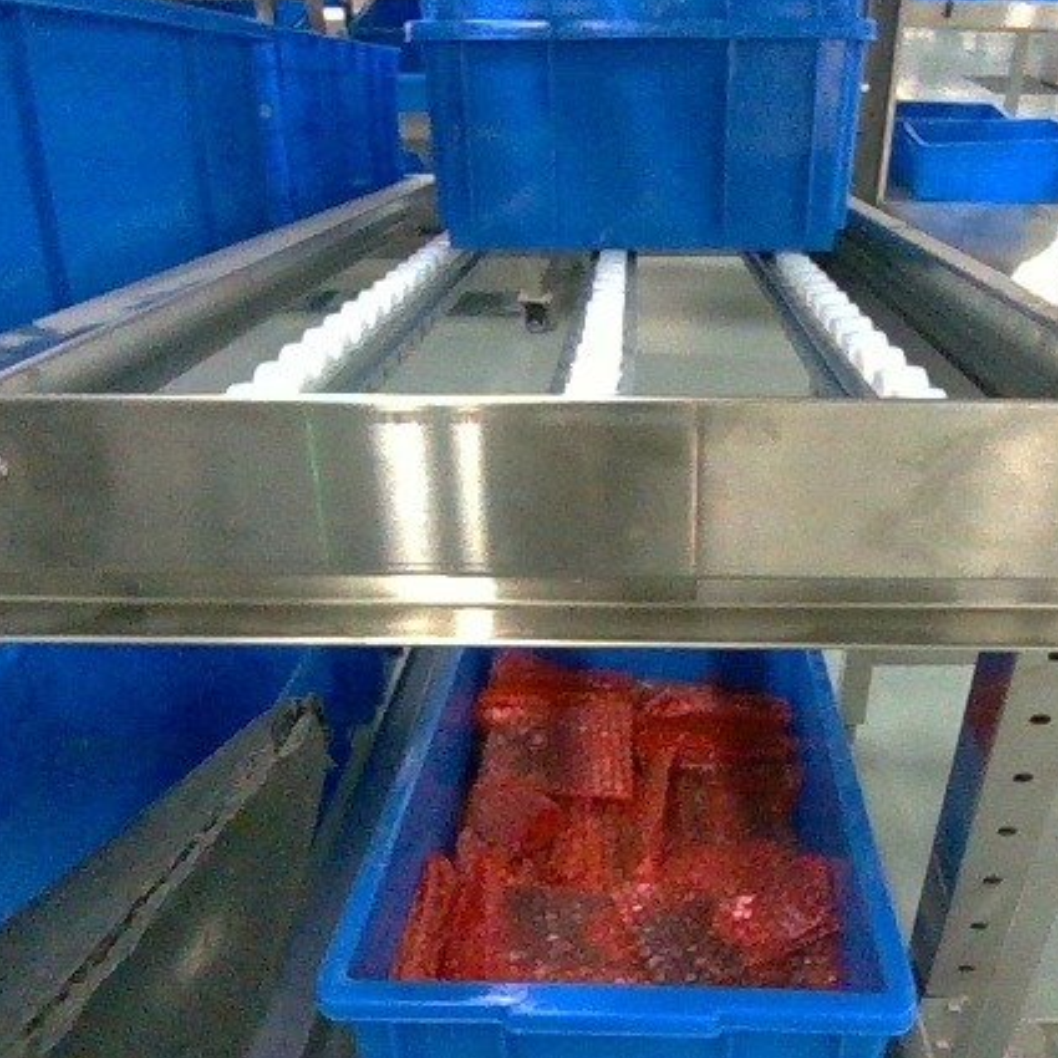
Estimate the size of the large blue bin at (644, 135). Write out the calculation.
Real size ~ 32.5 cm
Endpoints: (435, 137), (853, 135)
Apparent size = sqrt((853 - 435)**2 + (137 - 135)**2) = 418 px
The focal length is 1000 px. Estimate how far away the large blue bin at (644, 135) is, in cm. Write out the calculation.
Depth = focal length * real size / apparent size = 1000 * 32.5 / 418 = 77.8 cm
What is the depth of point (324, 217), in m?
0.814
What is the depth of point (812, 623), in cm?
36.7
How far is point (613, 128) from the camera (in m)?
0.772
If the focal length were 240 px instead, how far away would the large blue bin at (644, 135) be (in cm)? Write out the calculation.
Depth = focal length * real size / apparent size = 240 * 32.5 / 418 = 18.7 cm
